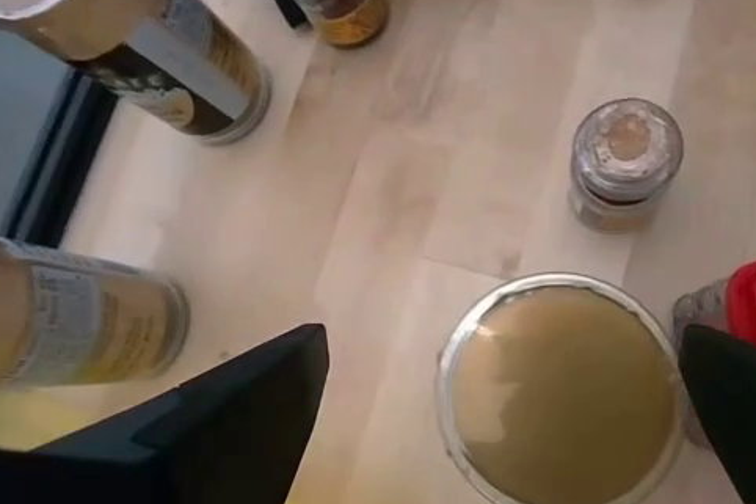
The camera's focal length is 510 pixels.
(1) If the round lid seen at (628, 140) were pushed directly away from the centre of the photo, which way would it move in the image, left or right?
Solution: Right.
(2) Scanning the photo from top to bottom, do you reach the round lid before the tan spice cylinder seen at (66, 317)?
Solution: Yes.
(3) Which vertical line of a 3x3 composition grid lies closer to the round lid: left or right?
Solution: Right.
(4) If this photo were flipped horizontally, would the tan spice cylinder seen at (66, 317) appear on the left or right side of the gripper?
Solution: Right.
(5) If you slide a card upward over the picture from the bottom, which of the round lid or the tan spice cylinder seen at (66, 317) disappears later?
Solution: The round lid.
